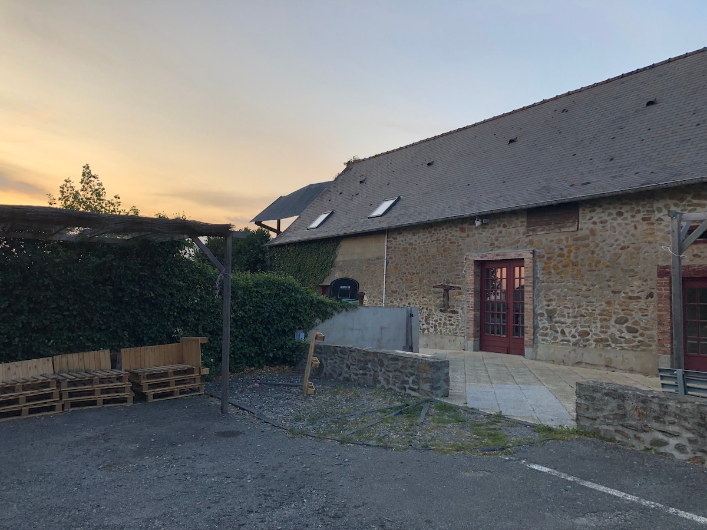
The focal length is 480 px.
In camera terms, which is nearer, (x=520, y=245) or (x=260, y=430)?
(x=260, y=430)

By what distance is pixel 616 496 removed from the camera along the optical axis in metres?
3.69

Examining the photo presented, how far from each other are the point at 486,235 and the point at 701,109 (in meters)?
5.21

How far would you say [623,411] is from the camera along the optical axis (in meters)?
4.84

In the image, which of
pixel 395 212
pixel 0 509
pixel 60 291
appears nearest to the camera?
pixel 0 509

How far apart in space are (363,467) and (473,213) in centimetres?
908

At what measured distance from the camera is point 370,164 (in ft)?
65.4

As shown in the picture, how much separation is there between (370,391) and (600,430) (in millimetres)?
3383

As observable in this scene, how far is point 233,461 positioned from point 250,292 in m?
5.00

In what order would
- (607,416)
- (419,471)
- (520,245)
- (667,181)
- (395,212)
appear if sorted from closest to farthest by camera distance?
(419,471) < (607,416) < (667,181) < (520,245) < (395,212)

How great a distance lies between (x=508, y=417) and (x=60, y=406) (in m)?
5.70

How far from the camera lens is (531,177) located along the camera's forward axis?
12.1 m

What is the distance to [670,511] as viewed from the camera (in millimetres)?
3434

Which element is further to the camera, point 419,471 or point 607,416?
point 607,416

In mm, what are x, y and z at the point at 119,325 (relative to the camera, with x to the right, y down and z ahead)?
(-3616, 932, 7418)

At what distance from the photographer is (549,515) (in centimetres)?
337

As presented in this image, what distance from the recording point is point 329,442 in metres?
5.04

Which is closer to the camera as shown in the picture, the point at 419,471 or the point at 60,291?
the point at 419,471

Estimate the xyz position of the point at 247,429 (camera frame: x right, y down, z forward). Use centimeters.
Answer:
(-122, 189, 553)

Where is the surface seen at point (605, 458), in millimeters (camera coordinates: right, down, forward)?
(2363, 1816, 4508)

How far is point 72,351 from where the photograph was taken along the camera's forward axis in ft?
22.9

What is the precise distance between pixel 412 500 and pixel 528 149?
11799 millimetres

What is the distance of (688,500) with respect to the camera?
3.62 m
